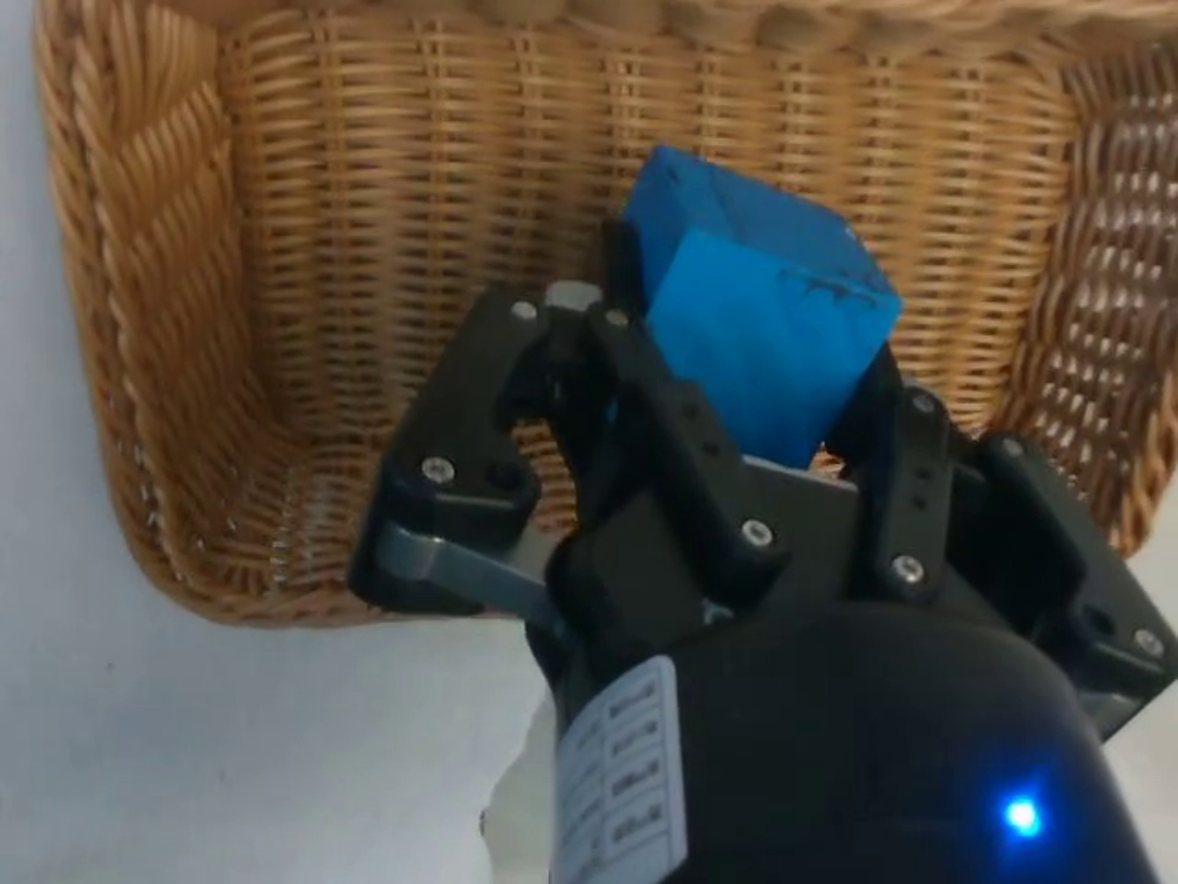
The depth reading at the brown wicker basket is 30.6 centimeters.
